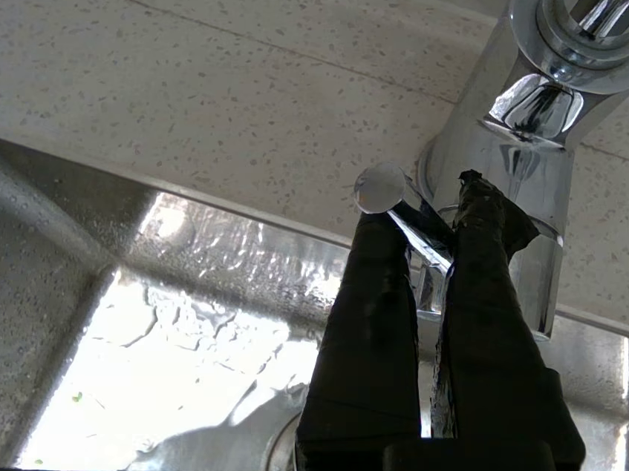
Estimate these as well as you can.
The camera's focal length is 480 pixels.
the spot at (210, 461) depth estimate: 37.2 cm
depth difference (the spot at (167, 114) farther than the spot at (496, 110)): 8.8 cm
depth difference (the spot at (628, 300) farther than the tap at pixel (525, 130)): 6.2 cm
viewer distance to the spot at (520, 168): 14.5 cm
line length the spot at (333, 228) to the tap at pixel (525, 130): 9.7 cm
the spot at (145, 64) camera range: 24.0 cm
camera-to-spot at (333, 228) distance: 21.7 cm
